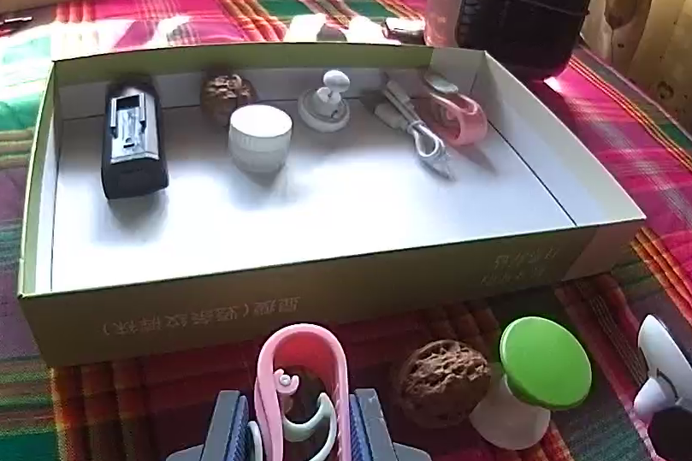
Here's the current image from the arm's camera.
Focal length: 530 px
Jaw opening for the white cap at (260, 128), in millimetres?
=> 26
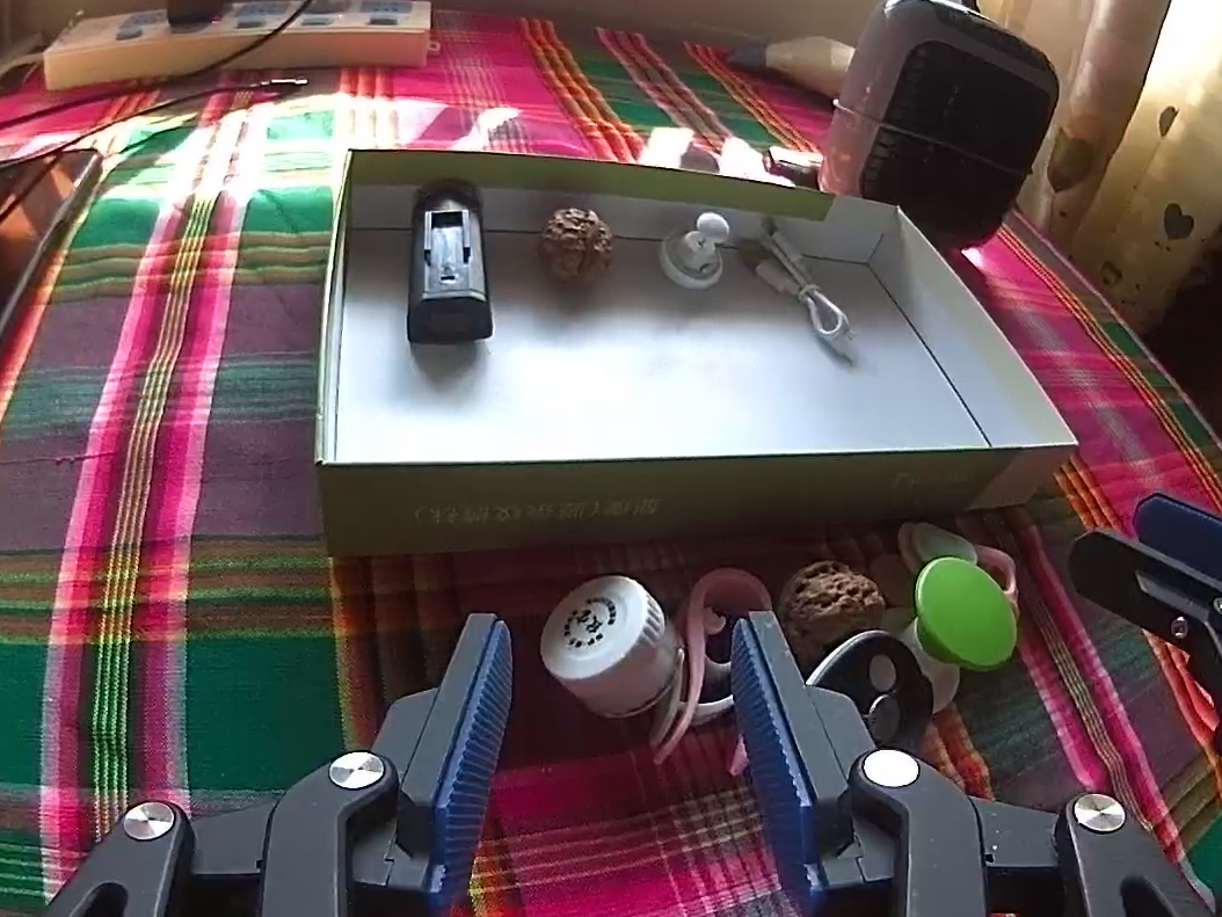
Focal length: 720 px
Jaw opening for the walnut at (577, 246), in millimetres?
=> 25
